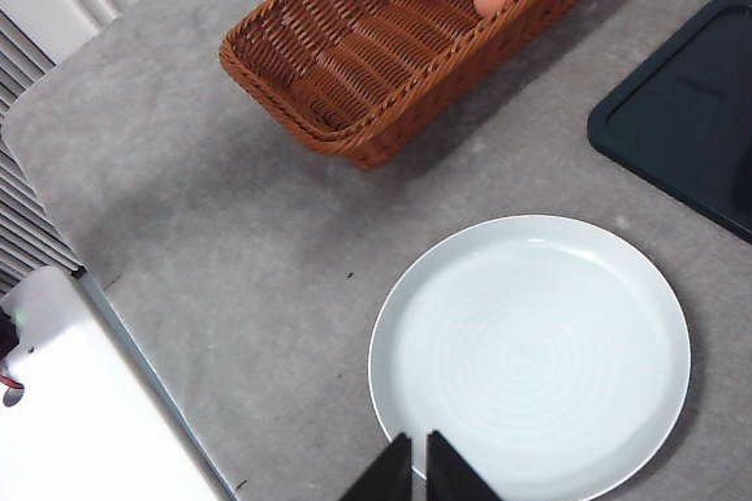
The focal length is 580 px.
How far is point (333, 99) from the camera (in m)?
0.500
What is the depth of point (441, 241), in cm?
39.2
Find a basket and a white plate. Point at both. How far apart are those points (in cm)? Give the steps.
Basket: pixel (351, 74), depth ≈ 50.7 cm
White plate: pixel (531, 338), depth ≈ 36.1 cm
Gap in the image plane ≈ 25.4 cm
Depth gap = 50.7 − 36.1 = 14.6 cm
Total distance = √(gap in the image plane² + depth gap²) = √(25.4² + 14.6²) = 29.3 cm
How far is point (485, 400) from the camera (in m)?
0.352
